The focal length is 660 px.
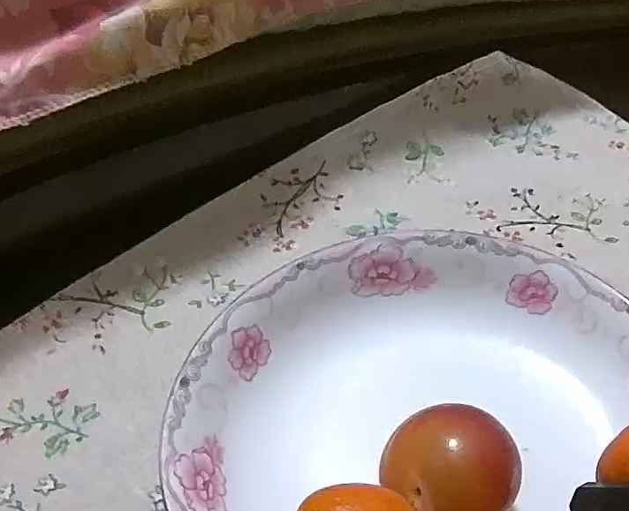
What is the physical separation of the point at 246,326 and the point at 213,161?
120 mm

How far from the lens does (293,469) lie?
0.217m

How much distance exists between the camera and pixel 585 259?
30.2cm

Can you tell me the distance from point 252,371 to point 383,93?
0.191 m

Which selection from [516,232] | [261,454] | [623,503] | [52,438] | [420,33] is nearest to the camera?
[623,503]

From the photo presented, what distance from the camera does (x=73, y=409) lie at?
0.252m

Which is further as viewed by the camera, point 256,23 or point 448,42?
point 448,42

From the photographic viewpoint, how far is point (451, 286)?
0.868 feet

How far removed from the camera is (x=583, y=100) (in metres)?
0.404

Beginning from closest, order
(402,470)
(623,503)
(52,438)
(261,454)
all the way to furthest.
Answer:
(623,503), (402,470), (261,454), (52,438)

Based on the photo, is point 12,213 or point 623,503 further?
point 12,213

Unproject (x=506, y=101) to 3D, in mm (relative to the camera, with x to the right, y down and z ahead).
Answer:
(112, -95, 378)

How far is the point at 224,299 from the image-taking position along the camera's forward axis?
29.5 cm

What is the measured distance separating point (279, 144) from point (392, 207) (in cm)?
6.8

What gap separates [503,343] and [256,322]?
96mm

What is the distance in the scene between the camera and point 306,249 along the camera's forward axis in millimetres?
316

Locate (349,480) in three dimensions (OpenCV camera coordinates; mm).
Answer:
(11, 75, 213)

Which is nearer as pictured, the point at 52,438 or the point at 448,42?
the point at 52,438

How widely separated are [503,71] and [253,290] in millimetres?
218

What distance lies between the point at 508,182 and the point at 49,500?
27.4 cm

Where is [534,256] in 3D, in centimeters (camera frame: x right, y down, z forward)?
(8.8, -0.1, 25.5)

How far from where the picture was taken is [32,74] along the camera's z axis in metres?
0.253

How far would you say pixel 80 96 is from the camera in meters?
0.263
